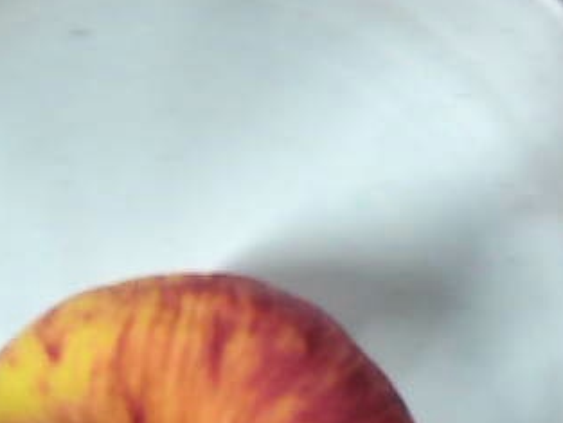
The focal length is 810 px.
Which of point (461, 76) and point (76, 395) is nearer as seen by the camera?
point (76, 395)

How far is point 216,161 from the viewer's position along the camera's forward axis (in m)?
0.168

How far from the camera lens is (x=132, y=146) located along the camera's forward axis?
170mm

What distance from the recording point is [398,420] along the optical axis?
10.0cm

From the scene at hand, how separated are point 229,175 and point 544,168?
60 mm

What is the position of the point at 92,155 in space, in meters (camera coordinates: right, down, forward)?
(-0.040, -0.012, 0.170)

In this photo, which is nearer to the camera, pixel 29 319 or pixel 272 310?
pixel 272 310

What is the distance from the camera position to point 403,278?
0.544 ft

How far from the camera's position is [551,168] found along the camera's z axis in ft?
0.526

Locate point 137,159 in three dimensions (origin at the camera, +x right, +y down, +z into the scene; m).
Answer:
(-0.030, -0.011, 0.169)

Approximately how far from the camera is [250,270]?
167mm

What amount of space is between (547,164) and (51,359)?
0.106 metres

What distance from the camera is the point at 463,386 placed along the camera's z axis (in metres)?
0.162

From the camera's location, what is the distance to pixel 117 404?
89mm

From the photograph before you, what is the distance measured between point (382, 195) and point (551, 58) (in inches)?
1.51

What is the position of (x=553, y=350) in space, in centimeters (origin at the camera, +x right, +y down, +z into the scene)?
(5.2, 2.7, 16.1)

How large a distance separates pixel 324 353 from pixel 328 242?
7.0cm

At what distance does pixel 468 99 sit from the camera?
16.2cm

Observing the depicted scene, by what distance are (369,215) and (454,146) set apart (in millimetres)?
20
